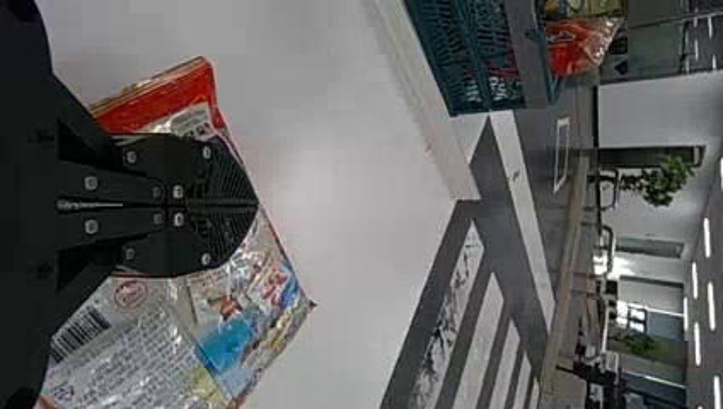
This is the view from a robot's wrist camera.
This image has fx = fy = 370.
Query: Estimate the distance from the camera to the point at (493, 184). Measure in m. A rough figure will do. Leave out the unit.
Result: 3.2
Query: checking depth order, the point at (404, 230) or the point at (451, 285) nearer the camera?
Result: point at (404, 230)
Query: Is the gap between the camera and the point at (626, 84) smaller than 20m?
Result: yes
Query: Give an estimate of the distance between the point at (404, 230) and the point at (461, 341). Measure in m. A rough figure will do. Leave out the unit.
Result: 2.5
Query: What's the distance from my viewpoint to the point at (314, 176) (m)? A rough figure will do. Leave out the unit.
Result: 0.4
